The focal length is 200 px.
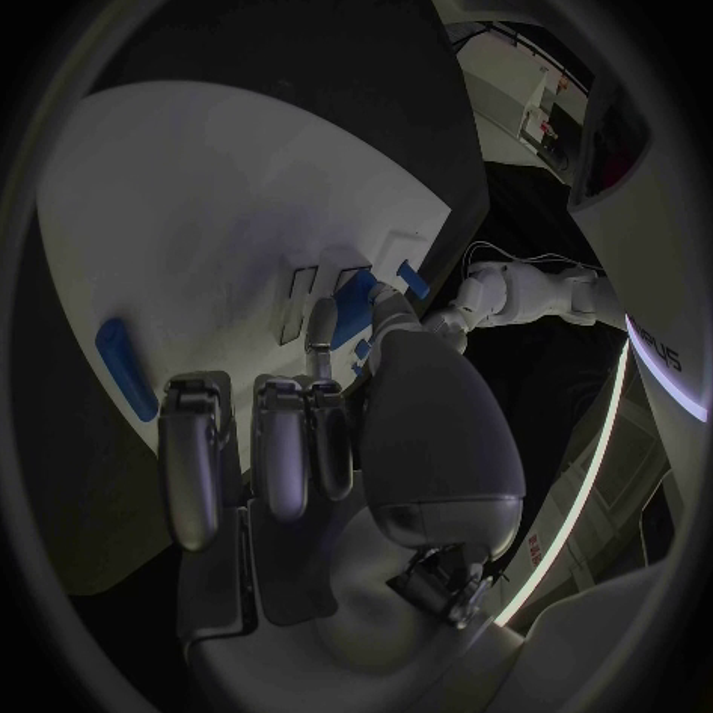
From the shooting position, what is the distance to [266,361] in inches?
6.41

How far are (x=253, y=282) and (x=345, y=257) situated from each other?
0.07 meters

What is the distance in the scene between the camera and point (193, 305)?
3.14 inches

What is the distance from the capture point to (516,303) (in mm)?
339

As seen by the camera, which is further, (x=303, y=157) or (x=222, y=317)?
(x=222, y=317)

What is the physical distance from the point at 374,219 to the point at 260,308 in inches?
4.16

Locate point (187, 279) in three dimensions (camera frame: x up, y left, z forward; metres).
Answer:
(0.028, 0.077, 0.070)

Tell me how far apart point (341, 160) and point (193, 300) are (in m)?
0.10

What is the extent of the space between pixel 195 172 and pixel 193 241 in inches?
0.95

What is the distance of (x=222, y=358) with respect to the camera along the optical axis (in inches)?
4.64

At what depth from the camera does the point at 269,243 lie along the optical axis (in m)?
0.10

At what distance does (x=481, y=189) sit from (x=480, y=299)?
7.83 inches

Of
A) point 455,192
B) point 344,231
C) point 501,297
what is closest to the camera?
point 344,231

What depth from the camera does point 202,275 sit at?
76 mm

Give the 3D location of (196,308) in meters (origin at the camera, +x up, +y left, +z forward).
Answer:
(0.020, 0.081, 0.083)

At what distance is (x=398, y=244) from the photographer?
0.20 metres

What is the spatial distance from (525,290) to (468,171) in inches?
9.57

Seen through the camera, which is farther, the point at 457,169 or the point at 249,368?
the point at 457,169

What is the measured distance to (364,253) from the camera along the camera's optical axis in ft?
0.57

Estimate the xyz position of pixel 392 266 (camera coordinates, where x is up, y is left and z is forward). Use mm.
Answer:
(82, -41, 219)

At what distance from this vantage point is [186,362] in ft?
0.31

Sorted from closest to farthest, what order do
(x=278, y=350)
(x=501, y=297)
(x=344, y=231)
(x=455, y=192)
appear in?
1. (x=344, y=231)
2. (x=278, y=350)
3. (x=455, y=192)
4. (x=501, y=297)

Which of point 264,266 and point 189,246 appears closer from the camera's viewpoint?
point 189,246
